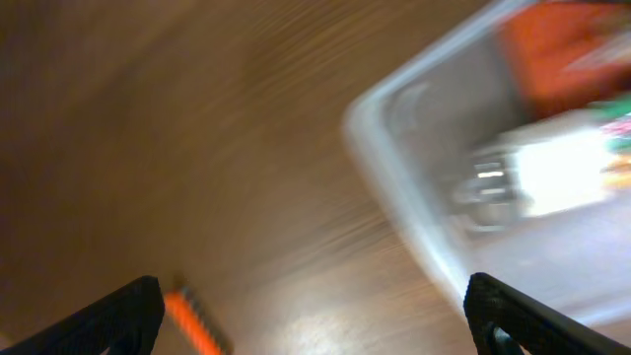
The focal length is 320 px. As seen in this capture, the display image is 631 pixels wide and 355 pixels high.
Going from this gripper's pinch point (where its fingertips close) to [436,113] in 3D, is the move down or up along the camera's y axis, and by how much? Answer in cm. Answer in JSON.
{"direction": "up", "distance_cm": 8.6}

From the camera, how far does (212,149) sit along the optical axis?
31.0 centimetres

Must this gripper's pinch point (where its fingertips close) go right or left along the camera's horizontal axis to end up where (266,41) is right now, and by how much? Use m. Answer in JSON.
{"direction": "left", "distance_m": 0.042}

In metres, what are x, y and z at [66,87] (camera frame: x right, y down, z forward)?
(-0.254, -0.092, 0.320)

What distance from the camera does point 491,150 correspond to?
26.1 centimetres

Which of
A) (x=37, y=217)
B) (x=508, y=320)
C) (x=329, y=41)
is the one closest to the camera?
(x=508, y=320)

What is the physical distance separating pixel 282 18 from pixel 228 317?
12.84 inches

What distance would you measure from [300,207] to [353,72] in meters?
0.134

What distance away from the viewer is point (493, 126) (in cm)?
25.5

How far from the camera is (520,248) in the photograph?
0.930 feet

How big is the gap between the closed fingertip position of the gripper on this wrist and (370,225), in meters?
0.215

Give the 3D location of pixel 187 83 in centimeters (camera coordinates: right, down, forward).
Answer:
(-11.9, -8.8, 29.4)

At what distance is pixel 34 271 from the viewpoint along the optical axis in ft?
1.374

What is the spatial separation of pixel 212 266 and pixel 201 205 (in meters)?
0.074

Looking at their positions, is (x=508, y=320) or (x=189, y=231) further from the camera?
(x=189, y=231)

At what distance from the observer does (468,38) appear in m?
0.239

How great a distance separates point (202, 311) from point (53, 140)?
0.252 m

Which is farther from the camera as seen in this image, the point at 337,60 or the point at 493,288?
the point at 337,60

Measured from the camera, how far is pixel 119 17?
286 mm

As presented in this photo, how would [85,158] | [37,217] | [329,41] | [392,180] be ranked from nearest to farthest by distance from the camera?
[329,41] < [392,180] < [85,158] < [37,217]

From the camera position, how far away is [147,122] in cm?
31.5

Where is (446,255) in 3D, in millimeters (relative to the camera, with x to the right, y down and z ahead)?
(121, 73, 299)

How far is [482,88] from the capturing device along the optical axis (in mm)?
248

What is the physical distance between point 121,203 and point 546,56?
1.382ft

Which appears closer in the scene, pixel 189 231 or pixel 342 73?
pixel 342 73

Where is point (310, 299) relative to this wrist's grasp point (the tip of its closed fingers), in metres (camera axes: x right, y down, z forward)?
(-0.007, 0.097, 0.250)

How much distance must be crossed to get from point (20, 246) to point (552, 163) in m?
0.590
